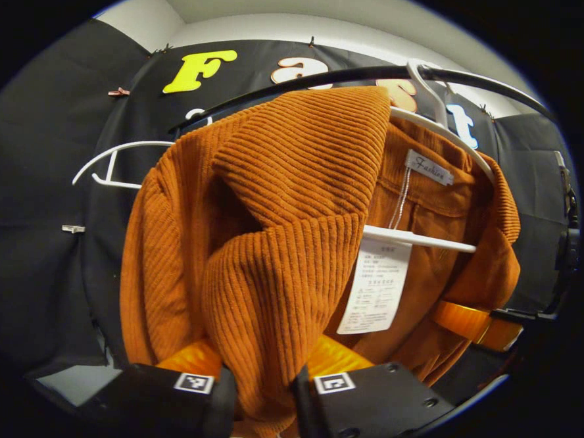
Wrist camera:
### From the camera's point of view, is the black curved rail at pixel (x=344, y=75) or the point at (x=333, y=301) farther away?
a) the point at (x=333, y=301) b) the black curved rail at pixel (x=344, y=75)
b

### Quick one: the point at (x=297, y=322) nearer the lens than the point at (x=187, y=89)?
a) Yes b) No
a

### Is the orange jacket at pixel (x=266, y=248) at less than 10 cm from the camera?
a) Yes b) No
a

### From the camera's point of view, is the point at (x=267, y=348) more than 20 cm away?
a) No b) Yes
a

